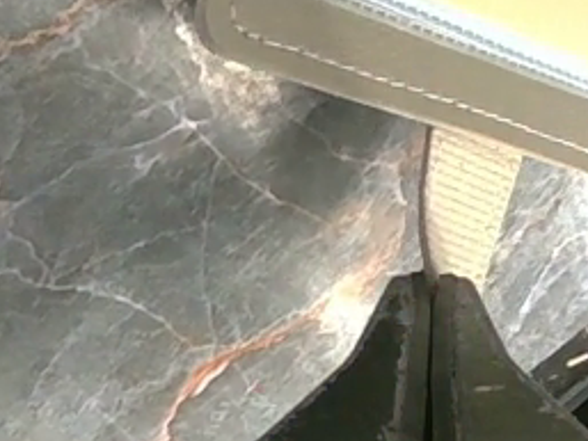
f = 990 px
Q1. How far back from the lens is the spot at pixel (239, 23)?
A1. Around 0.134 metres.

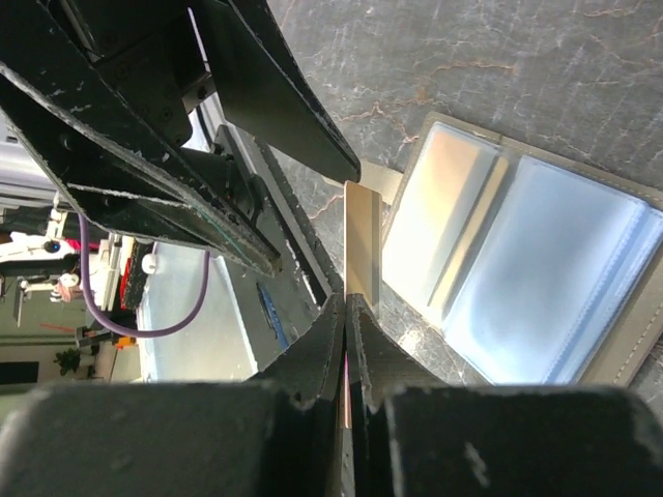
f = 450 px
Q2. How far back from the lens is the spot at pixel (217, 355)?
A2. Around 0.533 metres.

